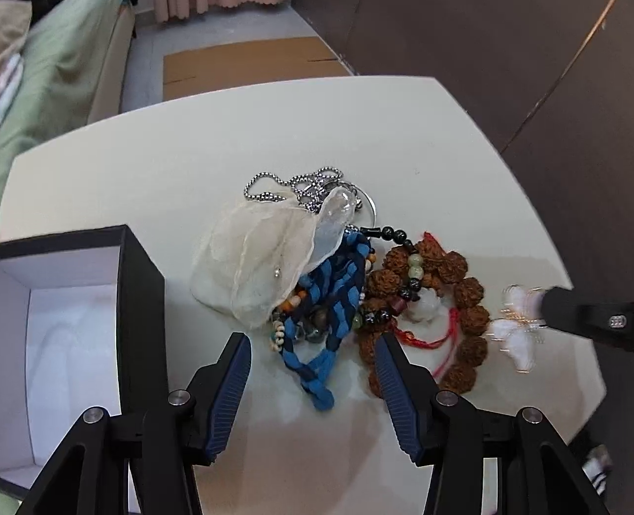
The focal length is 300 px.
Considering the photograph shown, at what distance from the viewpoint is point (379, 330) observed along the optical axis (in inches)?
5.87

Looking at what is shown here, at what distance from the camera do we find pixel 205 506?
106 millimetres

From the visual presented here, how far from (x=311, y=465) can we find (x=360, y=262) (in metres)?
0.104

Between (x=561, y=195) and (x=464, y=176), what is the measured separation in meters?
0.430

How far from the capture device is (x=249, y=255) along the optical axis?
146 millimetres

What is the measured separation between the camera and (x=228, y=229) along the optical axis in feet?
0.512

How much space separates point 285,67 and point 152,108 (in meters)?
0.955

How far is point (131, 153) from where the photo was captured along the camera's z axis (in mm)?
183

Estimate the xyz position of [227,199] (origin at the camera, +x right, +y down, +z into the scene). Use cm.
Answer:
(-5.5, -3.6, 18.0)

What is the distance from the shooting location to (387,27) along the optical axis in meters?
0.731

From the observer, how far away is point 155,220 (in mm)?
166

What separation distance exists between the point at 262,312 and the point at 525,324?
0.410 ft

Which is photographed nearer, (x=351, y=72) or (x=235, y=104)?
(x=235, y=104)

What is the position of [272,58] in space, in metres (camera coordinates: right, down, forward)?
(-0.169, -0.768, 0.983)

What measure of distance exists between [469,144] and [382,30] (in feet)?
2.692

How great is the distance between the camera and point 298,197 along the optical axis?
0.607ft

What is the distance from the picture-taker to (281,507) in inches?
4.40

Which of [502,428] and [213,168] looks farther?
[213,168]

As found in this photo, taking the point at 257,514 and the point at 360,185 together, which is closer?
the point at 257,514

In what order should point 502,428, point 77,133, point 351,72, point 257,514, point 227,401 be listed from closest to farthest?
1. point 502,428
2. point 227,401
3. point 257,514
4. point 77,133
5. point 351,72

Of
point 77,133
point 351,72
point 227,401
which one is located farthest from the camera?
point 351,72

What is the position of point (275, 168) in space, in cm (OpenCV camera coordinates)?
(-2.8, -5.9, 19.4)

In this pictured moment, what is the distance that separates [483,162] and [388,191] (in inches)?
4.33
